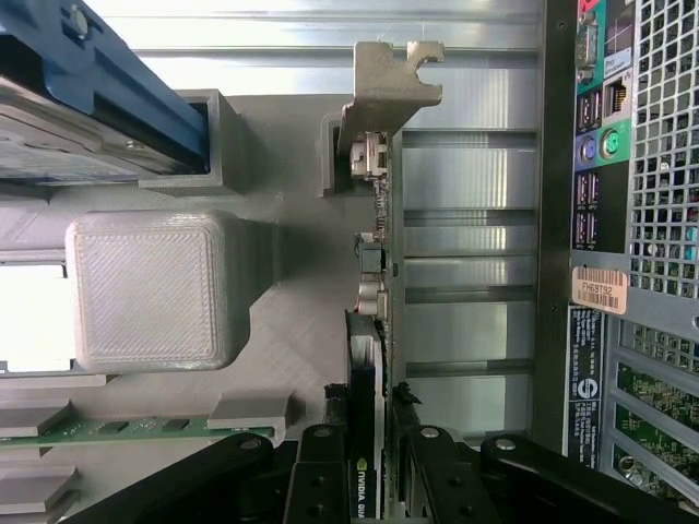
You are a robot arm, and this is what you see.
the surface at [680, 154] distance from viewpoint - 0.14 m
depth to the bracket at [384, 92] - 0.09 m
